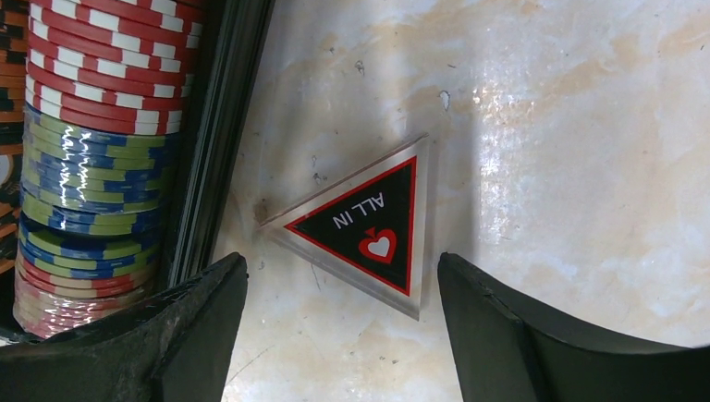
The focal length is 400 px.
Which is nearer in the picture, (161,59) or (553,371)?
(553,371)

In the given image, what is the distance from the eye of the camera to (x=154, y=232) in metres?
0.121

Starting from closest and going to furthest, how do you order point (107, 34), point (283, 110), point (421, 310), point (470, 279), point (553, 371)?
point (553, 371)
point (107, 34)
point (470, 279)
point (283, 110)
point (421, 310)

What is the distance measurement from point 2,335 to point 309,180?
0.111 m

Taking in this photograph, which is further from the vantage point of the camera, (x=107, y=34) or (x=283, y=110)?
(x=283, y=110)

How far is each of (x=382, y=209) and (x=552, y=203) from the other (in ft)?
0.200

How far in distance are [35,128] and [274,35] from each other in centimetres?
7.3

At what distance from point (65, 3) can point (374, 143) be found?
92mm

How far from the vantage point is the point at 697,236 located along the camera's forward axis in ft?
0.466

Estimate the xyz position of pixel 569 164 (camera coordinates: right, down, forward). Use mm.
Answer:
(74, -13, 138)

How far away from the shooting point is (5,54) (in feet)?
0.345

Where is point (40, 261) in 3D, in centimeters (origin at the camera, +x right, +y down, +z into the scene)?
(-8.9, 1.7, 11.1)

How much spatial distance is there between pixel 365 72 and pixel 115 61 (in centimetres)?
7.3

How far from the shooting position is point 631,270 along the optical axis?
0.485ft

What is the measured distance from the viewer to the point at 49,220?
10.6 cm

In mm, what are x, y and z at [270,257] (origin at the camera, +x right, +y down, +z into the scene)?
(-33, 22, 158)

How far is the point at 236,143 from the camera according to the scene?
0.129 meters

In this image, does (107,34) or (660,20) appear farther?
(660,20)

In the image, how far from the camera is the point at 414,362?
16.8 centimetres

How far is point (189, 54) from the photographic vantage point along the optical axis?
106mm

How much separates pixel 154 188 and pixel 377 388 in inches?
4.90

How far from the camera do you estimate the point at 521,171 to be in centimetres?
14.0

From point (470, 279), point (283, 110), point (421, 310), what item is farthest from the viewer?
point (421, 310)
